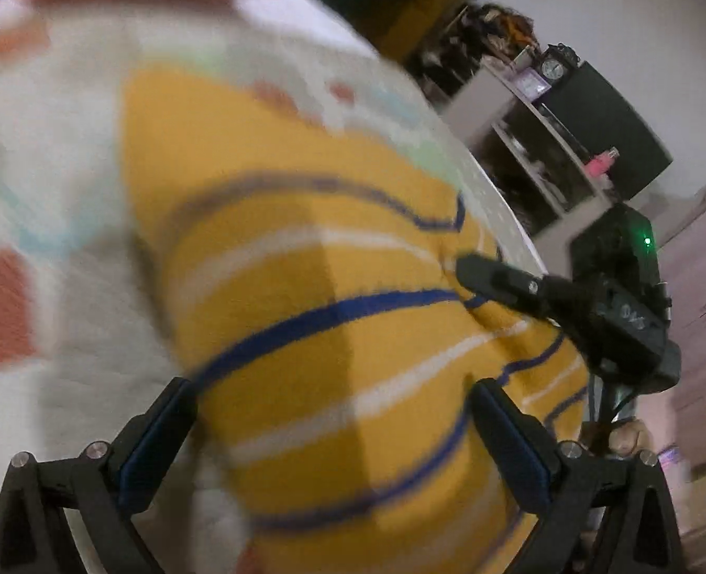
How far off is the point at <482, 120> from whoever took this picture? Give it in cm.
Approx. 142.9cm

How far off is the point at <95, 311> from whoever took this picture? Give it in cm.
Approx. 9.7cm

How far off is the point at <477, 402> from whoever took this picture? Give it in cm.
Approx. 10.3cm

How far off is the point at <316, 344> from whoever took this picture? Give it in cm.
Approx. 8.6cm

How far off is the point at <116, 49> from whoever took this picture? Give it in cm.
Approx. 17.4cm

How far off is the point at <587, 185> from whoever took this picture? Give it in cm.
Approx. 117.7cm

